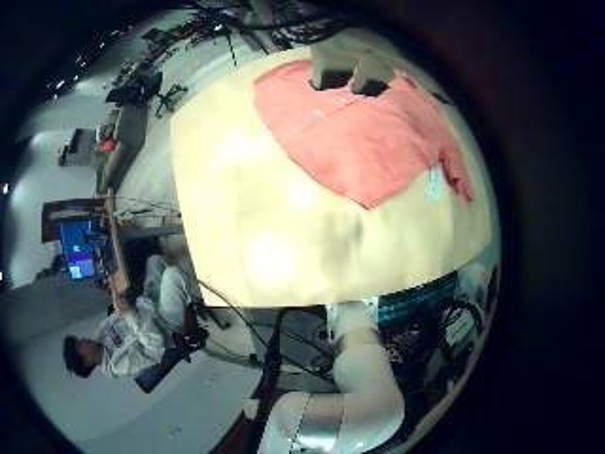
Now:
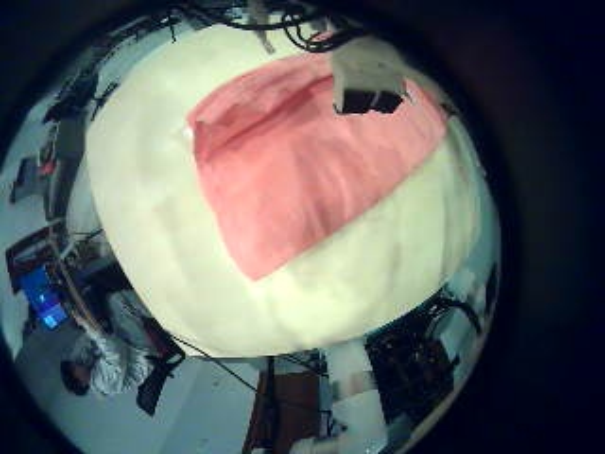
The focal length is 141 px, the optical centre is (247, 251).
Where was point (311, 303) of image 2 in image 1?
[321, 243]
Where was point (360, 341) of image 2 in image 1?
[368, 308]
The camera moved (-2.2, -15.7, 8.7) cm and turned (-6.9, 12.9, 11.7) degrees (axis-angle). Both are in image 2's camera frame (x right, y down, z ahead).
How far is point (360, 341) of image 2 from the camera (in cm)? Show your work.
In image 1: (368, 308)
Lens distortion: too large to triangulate
Depth ≈ 22.4 cm
